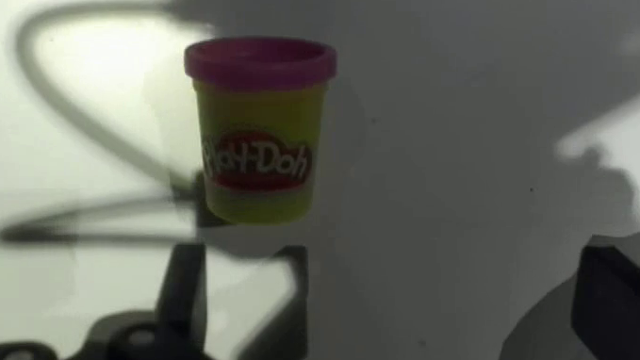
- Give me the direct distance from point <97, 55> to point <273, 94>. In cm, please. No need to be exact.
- about 8 cm
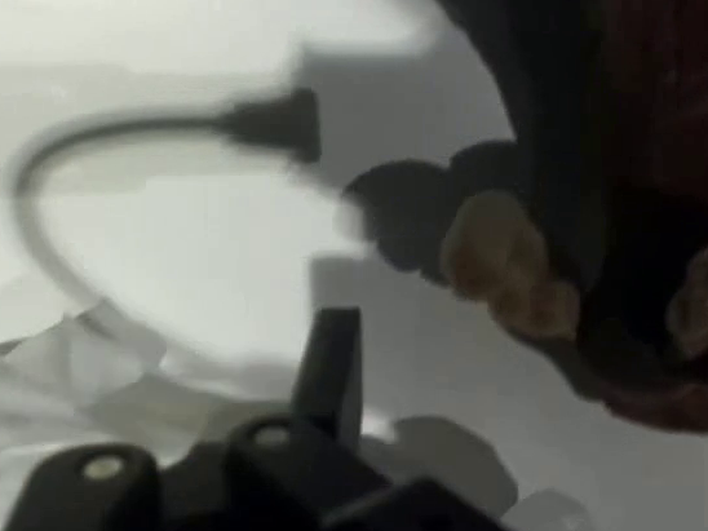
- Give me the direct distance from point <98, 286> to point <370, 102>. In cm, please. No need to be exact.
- about 11 cm
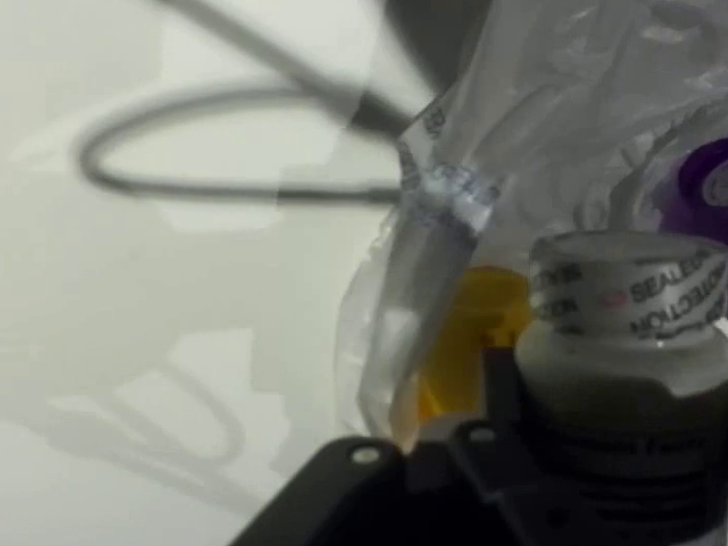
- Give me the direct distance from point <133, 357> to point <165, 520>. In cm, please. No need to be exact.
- about 9 cm
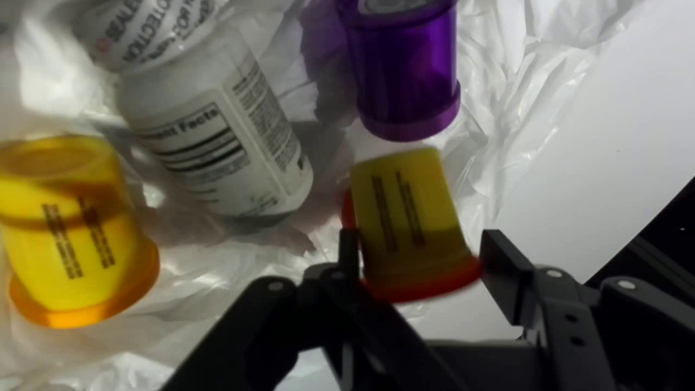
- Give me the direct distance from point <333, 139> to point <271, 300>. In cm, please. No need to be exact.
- about 10 cm
